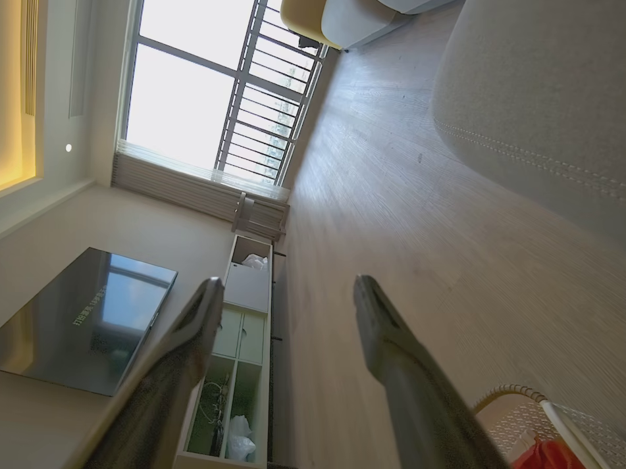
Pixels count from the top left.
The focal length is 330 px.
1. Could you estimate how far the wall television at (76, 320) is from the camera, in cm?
roughly 179.1 centimetres
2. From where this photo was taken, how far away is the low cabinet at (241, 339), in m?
roughly 1.772 metres
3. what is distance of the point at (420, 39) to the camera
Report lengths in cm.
roughly 133.2 centimetres
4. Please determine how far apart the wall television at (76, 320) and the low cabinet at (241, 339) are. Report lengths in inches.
roughly 39.2 inches
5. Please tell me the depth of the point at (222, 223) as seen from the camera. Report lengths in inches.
roughly 135.9 inches
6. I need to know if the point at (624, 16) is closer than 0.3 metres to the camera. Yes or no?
yes
